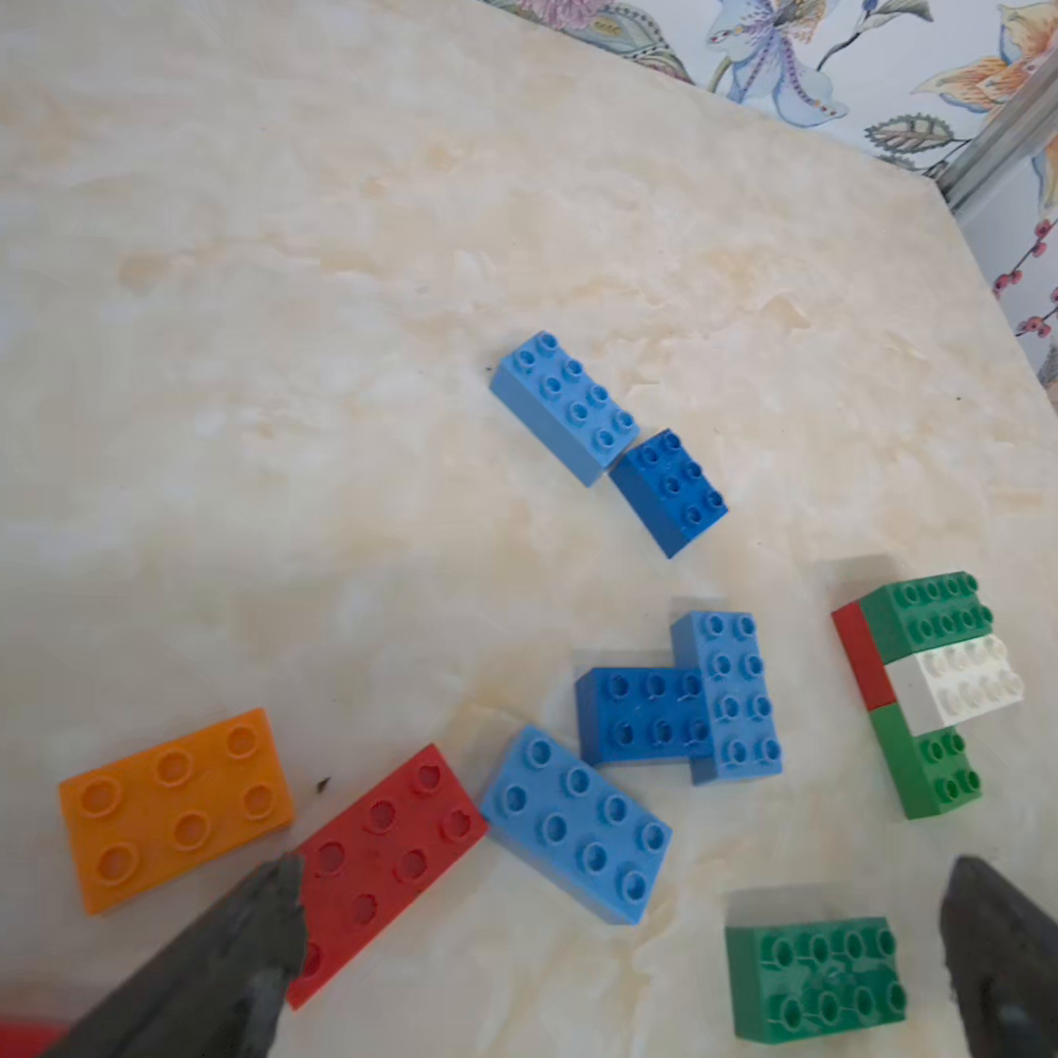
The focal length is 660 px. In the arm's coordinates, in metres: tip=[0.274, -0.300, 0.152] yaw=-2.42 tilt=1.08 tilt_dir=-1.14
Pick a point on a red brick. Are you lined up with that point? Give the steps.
Red brick: at (385, 870)
Spot straight below the gripper: (419, 926)
Error right in the picture ≈ -0.016 m
Error up in the picture ≈ 0.012 m
Picture right, in the arm's axes = (cos(yaw), sin(yaw)) = (cos(-2.42), sin(-2.42)) = (-0.751, -0.661)
Picture up, in the arm's axes = (-sin(yaw), cos(yaw)) = (0.661, -0.751)
Move = error right × picture right + error up × picture up = -0.016 × (-0.751, -0.661) + 0.012 × (0.661, -0.751) = (0.020, 0.002) m
Goal = tip + move = (0.274, -0.300) + (0.020, 0.002) = (0.294, -0.298) m
Length of the move = √(0.020² + 0.002²) = 0.02010 m
Lined up (within 0.02 m)? 0.02010 ≥ 0.02, so no
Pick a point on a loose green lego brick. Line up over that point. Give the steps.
Loose green lego brick: at (818, 980)
Spot straight below the gripper: (419, 926)
Error right in the picture ≈ 0.133 m
Error up in the picture ≈ -0.016 m
Picture right, in the arm's axes = (cos(yaw), sin(yaw)) = (cos(-2.42), sin(-2.42)) = (-0.751, -0.661)
Picture up, in the arm's axes = (-sin(yaw), cos(yaw)) = (0.661, -0.751)
Move = error right × picture right + error up × picture up = 0.133 × (-0.751, -0.661) + (-0.016) × (0.661, -0.751) = (-0.110, -0.076) m
Goal = tip + move = (0.274, -0.300) + (-0.110, -0.076) = (0.164, -0.376) m
Length of the move = √((-0.110)² + (-0.076)²) = 0.134 m
Lined up before the move (within 0.02 m)? 0.134 ≥ 0.02, so no
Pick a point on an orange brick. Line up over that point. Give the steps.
Orange brick: at (176, 808)
Spot straight below the gripper: (419, 926)
Error right in the picture ≈ -0.070 m
Error up in the picture ≈ 0.024 m
Picture right, in the arm's axes = (cos(yaw), sin(yaw)) = (cos(-2.42), sin(-2.42)) = (-0.751, -0.661)
Picture up, in the arm's axes = (-sin(yaw), cos(yaw)) = (0.661, -0.751)
Move = error right × picture right + error up × picture up = -0.070 × (-0.751, -0.661) + 0.024 × (0.661, -0.751) = (0.068, 0.028) m
Goal = tip + move = (0.274, -0.300) + (0.068, 0.028) = (0.342, -0.272) m
Length of the move = √(0.068² + 0.028²) = 0.074 m
Lined up before the move (within 0.02 m)? 0.074 ≥ 0.02, so no
